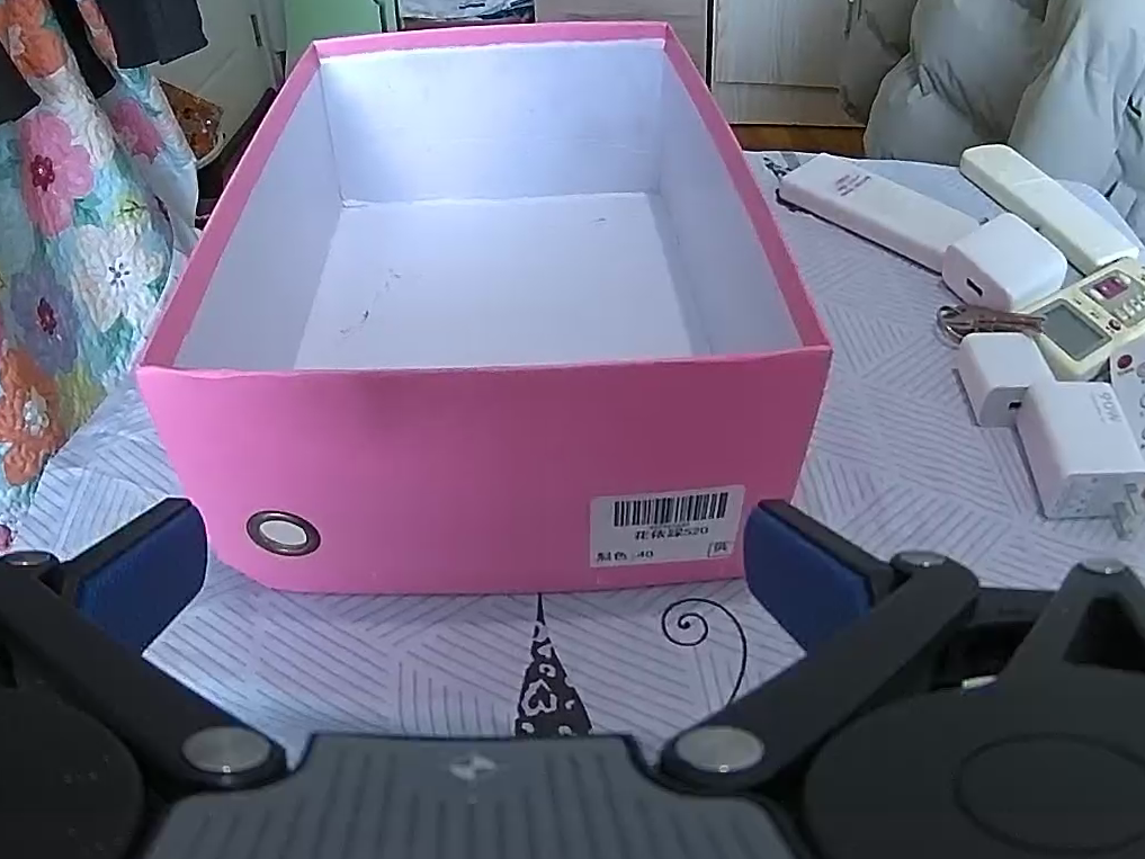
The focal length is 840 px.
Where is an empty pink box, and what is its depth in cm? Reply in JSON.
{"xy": [480, 472], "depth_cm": 24.7}
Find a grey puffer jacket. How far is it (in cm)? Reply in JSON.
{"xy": [1054, 33], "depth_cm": 72.6}
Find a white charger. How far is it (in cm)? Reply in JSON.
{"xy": [1082, 455], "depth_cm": 27.0}
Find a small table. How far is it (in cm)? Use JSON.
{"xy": [412, 663], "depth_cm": 26.9}
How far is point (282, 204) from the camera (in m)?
0.390
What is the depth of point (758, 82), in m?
2.043
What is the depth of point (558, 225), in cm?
47.9
